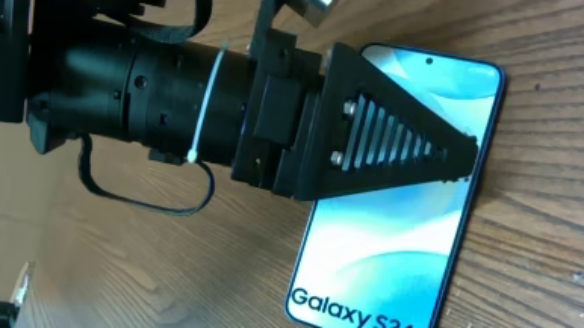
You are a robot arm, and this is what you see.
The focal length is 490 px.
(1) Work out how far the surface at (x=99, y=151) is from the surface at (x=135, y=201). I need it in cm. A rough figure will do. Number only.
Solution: 22
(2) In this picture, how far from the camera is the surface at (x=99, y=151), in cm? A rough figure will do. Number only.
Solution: 72
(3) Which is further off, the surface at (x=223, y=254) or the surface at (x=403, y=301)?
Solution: surface at (x=223, y=254)
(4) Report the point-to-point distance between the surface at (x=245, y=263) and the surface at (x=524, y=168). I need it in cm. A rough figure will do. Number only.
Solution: 21
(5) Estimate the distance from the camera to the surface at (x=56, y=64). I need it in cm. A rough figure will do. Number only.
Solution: 21
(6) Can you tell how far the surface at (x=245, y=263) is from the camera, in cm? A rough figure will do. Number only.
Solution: 38
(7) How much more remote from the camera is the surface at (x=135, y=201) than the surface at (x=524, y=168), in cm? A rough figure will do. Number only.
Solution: 29
